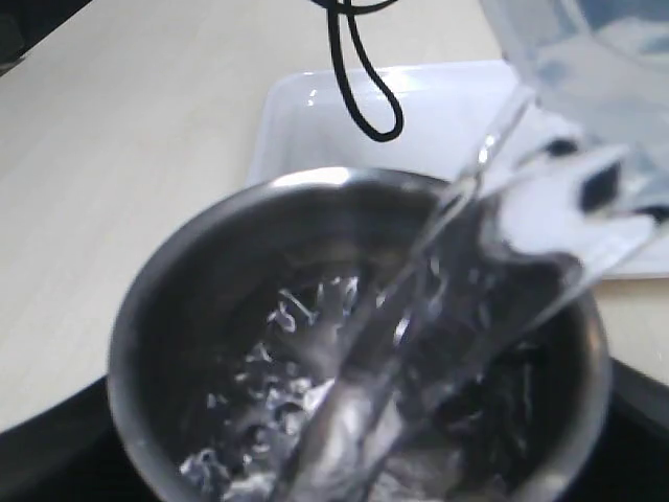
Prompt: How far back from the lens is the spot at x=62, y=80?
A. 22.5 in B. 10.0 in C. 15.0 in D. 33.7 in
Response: C

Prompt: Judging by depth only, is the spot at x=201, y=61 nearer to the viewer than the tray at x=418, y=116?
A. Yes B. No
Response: B

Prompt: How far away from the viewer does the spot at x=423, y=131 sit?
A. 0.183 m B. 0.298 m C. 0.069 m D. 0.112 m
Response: B

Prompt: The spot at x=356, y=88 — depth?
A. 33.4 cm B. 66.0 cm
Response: A

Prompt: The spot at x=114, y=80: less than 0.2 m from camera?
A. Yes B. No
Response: B

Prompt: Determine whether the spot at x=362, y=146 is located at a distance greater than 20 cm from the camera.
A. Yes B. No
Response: A

